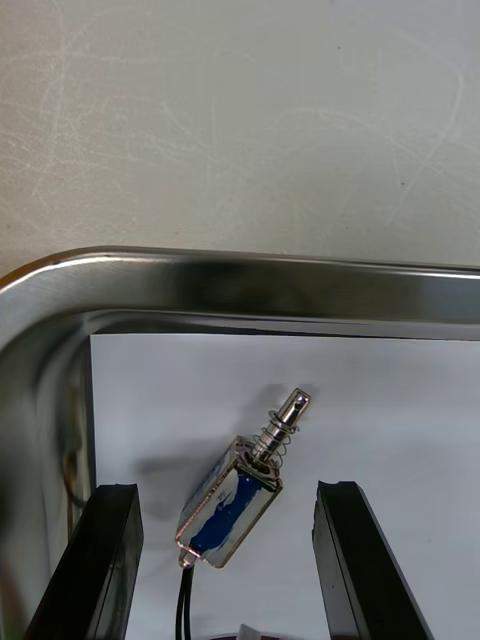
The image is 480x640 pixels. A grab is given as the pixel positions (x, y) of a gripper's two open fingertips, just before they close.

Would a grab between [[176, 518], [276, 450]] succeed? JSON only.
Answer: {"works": false, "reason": "too_narrow"}

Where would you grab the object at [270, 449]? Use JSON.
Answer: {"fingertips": [[184, 437], [287, 505]]}

